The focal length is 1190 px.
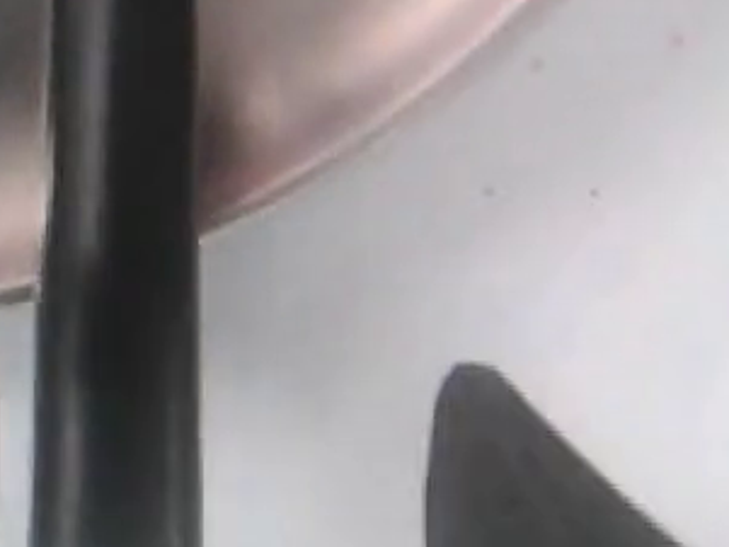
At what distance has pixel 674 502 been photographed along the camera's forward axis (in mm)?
217

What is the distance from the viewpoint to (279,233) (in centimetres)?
18.1

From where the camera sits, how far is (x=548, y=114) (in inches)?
7.36

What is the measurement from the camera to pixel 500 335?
198 mm

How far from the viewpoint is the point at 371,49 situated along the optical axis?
16.1 centimetres

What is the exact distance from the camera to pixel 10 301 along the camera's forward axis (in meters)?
0.154

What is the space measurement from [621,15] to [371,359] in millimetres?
65

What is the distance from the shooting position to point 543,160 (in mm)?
189

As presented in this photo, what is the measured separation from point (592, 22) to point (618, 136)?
19mm

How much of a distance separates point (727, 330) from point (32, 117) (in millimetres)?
123

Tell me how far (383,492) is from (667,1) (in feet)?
0.294

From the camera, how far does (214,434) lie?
18.9cm

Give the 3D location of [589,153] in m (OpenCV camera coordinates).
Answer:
(0.035, -0.019, 0.191)

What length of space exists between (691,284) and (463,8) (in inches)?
2.72

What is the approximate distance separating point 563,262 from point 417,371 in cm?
2.9

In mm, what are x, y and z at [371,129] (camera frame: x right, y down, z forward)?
(1, -20, 164)

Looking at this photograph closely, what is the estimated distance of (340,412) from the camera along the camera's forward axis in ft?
0.635

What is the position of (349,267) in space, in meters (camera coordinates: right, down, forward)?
(-0.002, -0.001, 0.186)
